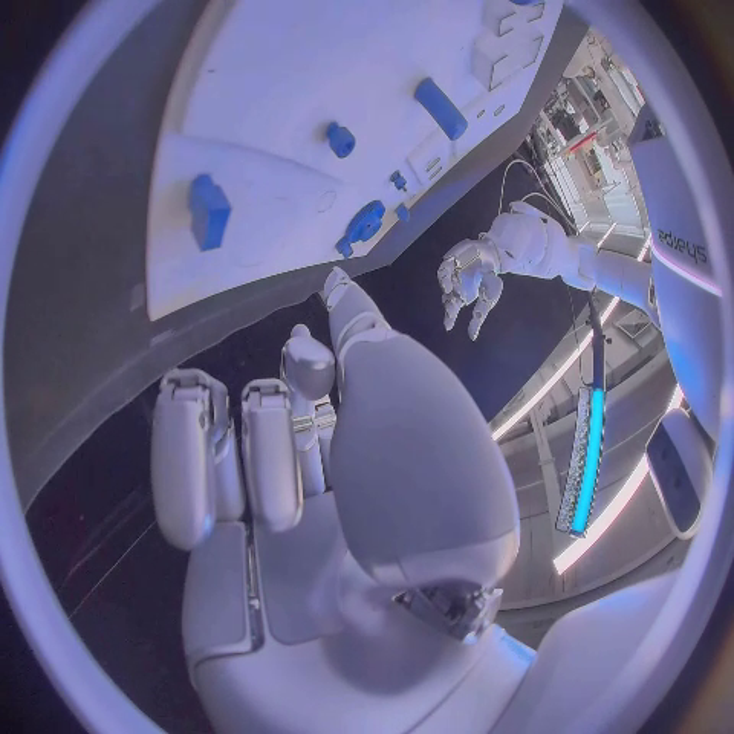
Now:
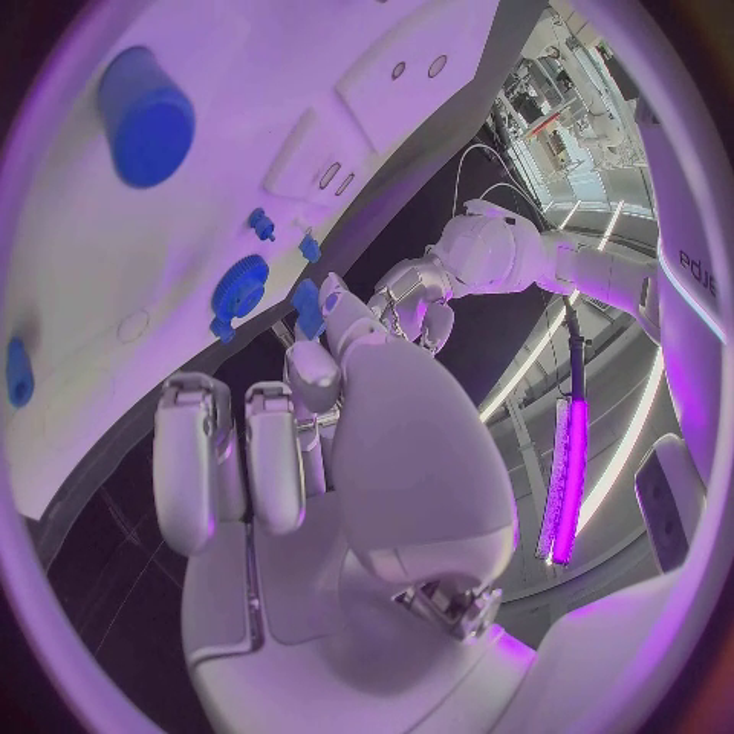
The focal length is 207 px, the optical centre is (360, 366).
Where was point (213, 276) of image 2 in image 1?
[360, 202]
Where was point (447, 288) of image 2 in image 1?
[497, 264]
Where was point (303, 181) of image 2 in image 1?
[423, 162]
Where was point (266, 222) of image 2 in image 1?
[402, 180]
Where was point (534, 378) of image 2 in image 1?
[559, 397]
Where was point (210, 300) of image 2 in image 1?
[347, 221]
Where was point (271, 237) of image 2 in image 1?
[403, 190]
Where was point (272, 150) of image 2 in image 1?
[418, 139]
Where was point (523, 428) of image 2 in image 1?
[545, 443]
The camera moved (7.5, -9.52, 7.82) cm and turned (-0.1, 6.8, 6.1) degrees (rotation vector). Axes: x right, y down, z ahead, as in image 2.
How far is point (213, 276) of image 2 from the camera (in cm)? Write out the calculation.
Match in image 1: (360, 202)
Lens distortion: too large to triangulate
Depth by eye ~ 13.5 cm
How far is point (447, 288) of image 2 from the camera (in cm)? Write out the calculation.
Match in image 1: (497, 264)
Lens distortion: too large to triangulate
Depth by eye ~ 25.9 cm
